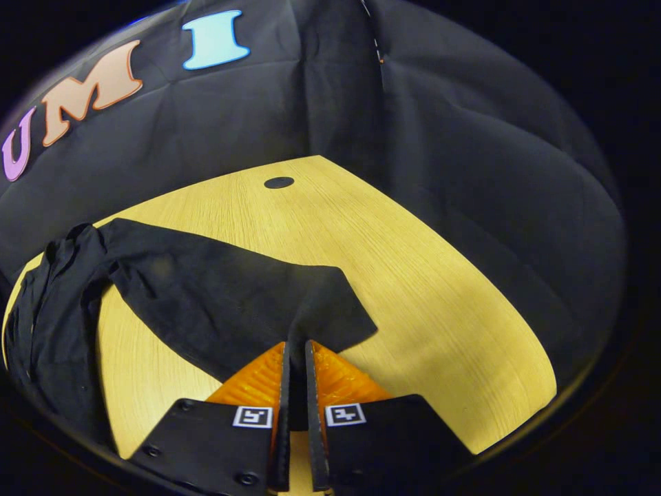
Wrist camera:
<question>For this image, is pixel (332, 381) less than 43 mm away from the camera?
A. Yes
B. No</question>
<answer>B</answer>
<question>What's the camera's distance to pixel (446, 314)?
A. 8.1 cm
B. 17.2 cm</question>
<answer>B</answer>
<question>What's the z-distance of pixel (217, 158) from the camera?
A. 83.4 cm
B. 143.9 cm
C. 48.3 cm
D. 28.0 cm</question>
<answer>C</answer>
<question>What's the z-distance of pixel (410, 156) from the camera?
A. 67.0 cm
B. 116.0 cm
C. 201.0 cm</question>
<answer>A</answer>
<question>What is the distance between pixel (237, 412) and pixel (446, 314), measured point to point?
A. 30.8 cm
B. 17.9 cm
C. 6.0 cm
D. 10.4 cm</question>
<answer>B</answer>
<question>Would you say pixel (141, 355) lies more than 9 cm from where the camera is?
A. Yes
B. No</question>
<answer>A</answer>
